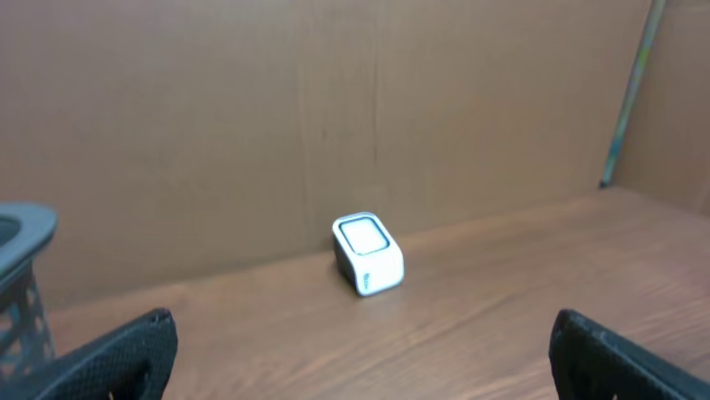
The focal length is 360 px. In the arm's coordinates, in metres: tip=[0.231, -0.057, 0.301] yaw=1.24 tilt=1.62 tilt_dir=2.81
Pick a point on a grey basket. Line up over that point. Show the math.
Grey basket: pixel (28, 220)
Where the gripper would land: below the image
Gap right in the image ≈ -0.242 m
Gap up in the image ≈ 0.160 m
Image right, in the arm's axes = (cos(yaw), sin(yaw)) = (cos(1.24), sin(1.24)) = (0.325, 0.946)
Image up, in the arm's axes = (-sin(yaw), cos(yaw)) = (-0.946, 0.325)
Move = gap right × image right + gap up × image up = -0.242 × (0.325, 0.946) + 0.160 × (-0.946, 0.325) = (-0.230, -0.177) m
Target = tip + move = (0.231, -0.057) + (-0.230, -0.177) = (0.001, -0.234) m
Distance to move = √((-0.230)² + (-0.177)²) = 0.290 m
Lined up before the move (within 0.02 m)? 0.290 ≥ 0.02, so no
